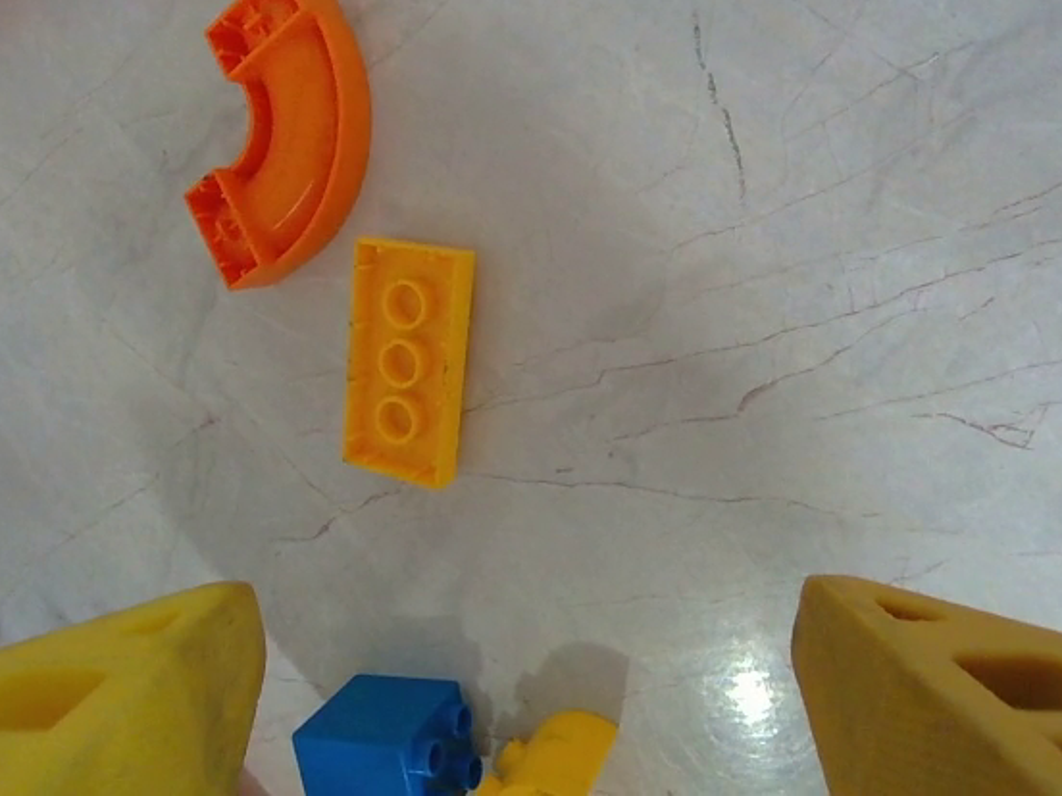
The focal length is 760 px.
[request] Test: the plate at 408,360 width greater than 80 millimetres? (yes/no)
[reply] No.
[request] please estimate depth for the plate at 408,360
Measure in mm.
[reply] The camera sees the plate at 408,360 at a depth of 205 millimetres.
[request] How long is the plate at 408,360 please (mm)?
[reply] The estimate for the length of the plate at 408,360 is 64 millimetres.
